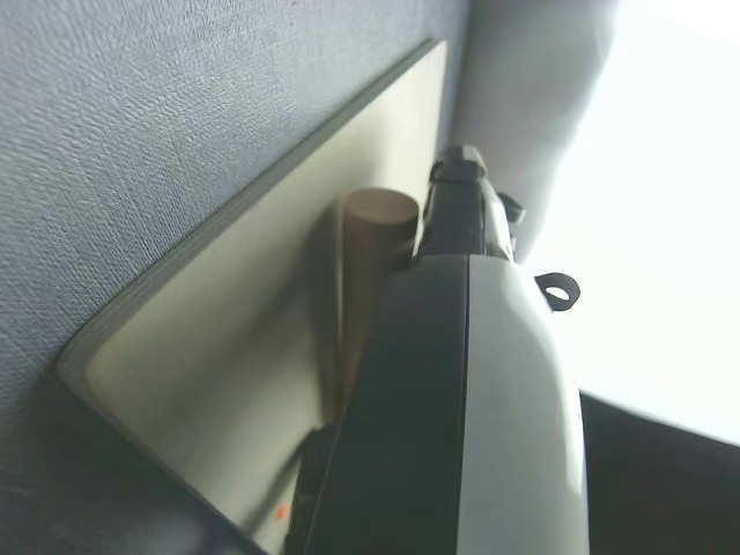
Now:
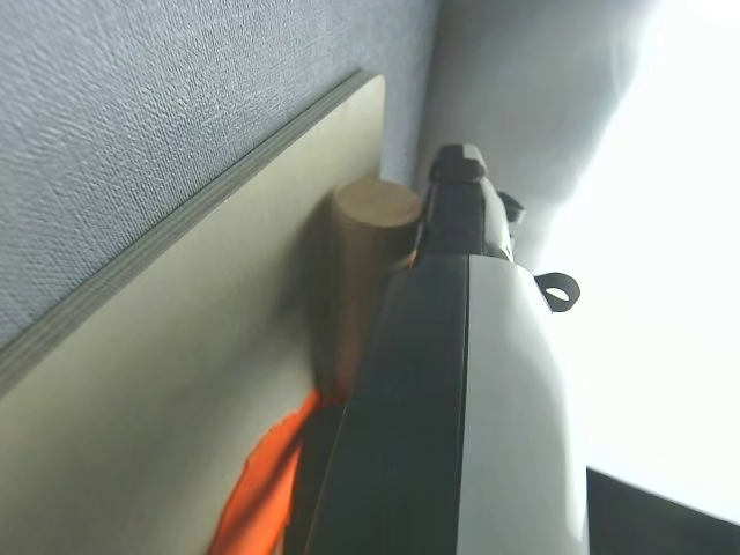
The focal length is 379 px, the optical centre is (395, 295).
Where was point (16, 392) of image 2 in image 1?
[333, 143]
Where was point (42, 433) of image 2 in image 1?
[333, 171]
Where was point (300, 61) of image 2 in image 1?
[409, 25]
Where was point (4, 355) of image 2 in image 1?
[326, 129]
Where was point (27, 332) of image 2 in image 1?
[331, 123]
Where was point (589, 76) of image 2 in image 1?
[578, 44]
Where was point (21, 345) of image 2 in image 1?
[330, 127]
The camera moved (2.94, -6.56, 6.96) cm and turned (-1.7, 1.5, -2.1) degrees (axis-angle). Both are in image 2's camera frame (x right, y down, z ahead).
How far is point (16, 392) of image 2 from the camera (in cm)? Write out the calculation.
Same point in image 1: (333, 143)
Lens distortion: too large to triangulate
Depth ≈ 4.9 cm
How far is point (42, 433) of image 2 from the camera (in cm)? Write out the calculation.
Same point in image 1: (333, 171)
Lens distortion: small
With the camera's turn undone = (333, 171) rotated by (1.7, -1.5, 2.1) degrees = (327, 155)
Disparity in x = 327 − 42 = 285 px
Pixels from centre = 327 − 395 = -68 px
Depth = (focal length × move right − pixels from centre × move ahead) ÷ disparity = (379 × 2.94 − (-68) × 6.96) ÷ 285 = (1114.26 − (-473.28)) ÷ 285 = 1587.54 ÷ 285 = 5.6 cm
